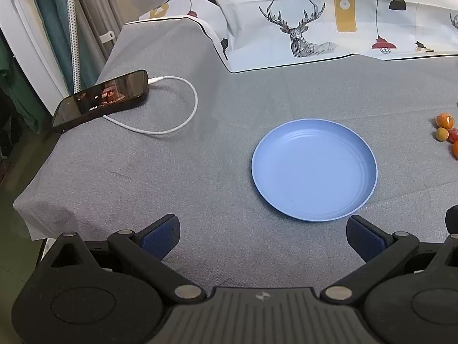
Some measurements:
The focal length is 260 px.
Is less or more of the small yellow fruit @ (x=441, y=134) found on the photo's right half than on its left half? more
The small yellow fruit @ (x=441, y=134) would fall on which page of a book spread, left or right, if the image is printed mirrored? left
